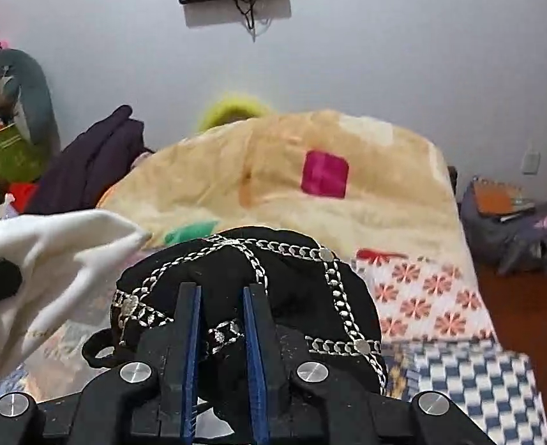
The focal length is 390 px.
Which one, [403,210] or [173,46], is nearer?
[403,210]

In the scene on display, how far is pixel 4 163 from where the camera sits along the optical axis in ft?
4.610

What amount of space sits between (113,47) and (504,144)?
1.704m

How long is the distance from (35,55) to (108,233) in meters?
1.836

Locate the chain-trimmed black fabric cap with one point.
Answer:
[272,285]

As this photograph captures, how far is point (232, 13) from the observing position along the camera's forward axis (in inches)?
52.97

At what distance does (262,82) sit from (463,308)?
4.067 ft

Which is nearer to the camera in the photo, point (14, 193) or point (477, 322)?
point (477, 322)

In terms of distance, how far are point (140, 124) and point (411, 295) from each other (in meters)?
0.853

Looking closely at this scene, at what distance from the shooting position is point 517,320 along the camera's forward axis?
1.046 metres

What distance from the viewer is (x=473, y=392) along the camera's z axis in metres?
0.296

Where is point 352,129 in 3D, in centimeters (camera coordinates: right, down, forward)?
(16.2, -18.4, 76.8)

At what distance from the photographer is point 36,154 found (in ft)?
5.191

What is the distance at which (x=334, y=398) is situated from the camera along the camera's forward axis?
7.2 centimetres

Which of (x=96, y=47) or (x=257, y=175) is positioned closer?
(x=257, y=175)

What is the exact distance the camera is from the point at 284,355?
8.8cm

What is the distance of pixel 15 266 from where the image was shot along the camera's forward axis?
15.9cm

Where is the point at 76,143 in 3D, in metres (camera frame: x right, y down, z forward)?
(-0.523, -0.208, 0.946)
